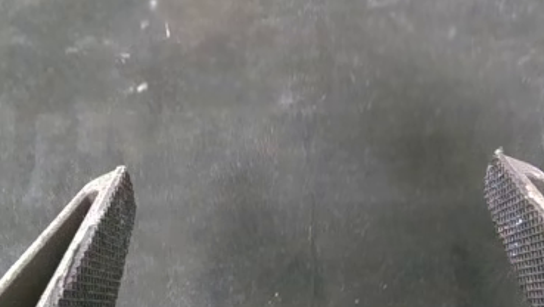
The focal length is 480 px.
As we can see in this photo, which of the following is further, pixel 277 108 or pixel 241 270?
pixel 277 108

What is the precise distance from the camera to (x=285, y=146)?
219 mm

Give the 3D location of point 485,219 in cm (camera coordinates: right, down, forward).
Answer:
(9.2, 2.8, 20.2)

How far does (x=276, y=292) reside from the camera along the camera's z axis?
0.19 metres

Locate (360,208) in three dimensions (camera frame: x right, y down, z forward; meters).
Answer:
(0.038, 0.024, 0.205)

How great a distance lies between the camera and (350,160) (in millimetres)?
215

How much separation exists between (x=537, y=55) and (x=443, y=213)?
0.10m

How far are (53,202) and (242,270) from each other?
91 millimetres

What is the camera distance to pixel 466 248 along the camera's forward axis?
7.74 inches

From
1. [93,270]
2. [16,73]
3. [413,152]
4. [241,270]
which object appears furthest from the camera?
[16,73]

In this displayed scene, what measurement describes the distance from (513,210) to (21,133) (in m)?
0.21

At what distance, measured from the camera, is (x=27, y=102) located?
234 millimetres

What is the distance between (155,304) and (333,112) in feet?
0.38

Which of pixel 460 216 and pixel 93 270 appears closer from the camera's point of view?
pixel 93 270

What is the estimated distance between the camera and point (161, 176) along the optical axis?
0.21 meters

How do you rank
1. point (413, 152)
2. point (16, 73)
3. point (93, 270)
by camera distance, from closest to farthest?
point (93, 270)
point (413, 152)
point (16, 73)

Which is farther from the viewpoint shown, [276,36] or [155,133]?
[276,36]

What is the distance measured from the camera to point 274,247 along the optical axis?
199mm

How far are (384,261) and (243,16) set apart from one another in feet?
0.47

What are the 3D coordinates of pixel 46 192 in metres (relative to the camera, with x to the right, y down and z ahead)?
(-0.102, 0.018, 0.214)

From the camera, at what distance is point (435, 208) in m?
0.20

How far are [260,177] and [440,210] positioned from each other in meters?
0.08

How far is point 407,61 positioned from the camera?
23.8 centimetres
